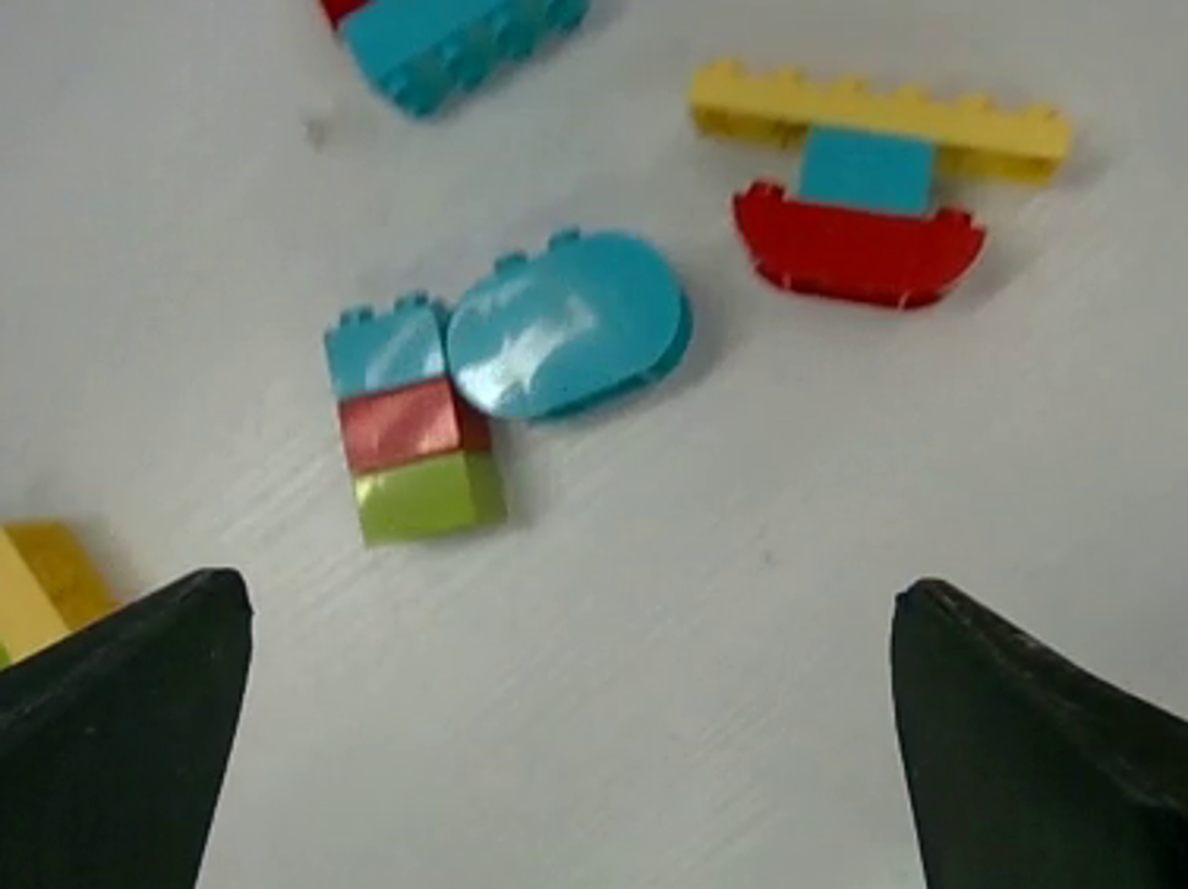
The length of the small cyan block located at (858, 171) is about 0.031 m.
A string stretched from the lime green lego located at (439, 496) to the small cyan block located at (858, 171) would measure 0.134 m.
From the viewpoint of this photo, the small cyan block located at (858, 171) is 0.305 m away.
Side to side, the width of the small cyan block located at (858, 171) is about 0.020 m.
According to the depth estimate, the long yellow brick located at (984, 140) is 0.301 m from the camera.
